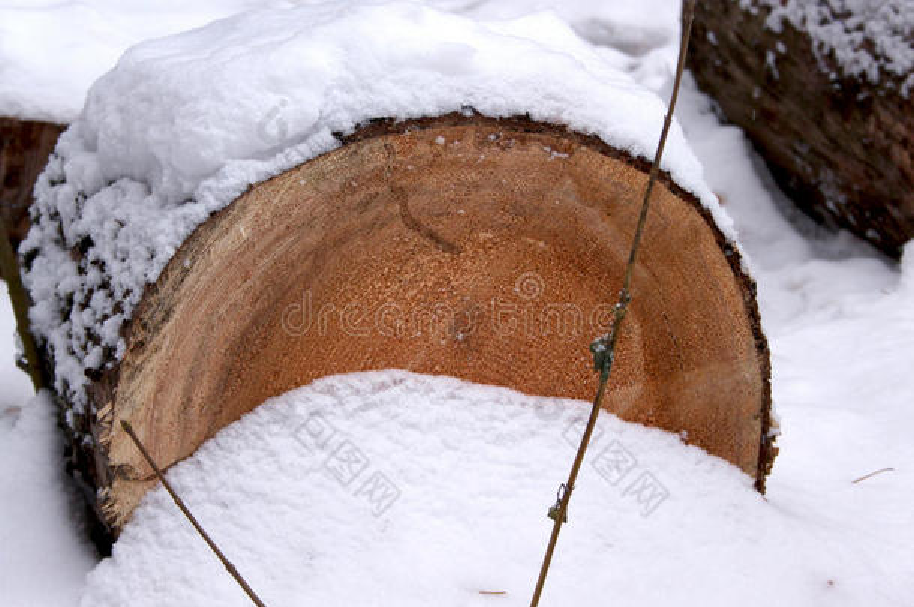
### What's the depth of the cut log at pixel column 441, row 296 in this frame? (in mm) A rough figure will do. Tell me briefly.
It's about 904 mm away.

### the spot at column 489, row 339 vs the spot at column 376, row 114, which is further away
Tell me briefly.
Probably the spot at column 489, row 339.

### the depth at the spot at column 238, row 364? (in mm) A rough figure will do. Tell me briefly.
It's roughly 868 mm from the lens.

### Where along the depth axis is the spot at column 355, row 441, counting from the camera? (in mm) A rough figure will do. Tell me briefly.
The camera is 894 mm from the spot at column 355, row 441.

### Q: distance between the cut log at pixel column 441, row 296 and the spot at column 355, row 441? (in mm) A rough figure will do. Tell me briefly.
It comes to 117 mm.

### Please give distance of the spot at column 376, row 114 from the spot at column 238, row 364. (in mm) A rough figure will do. Tell me briefly.
~201 mm

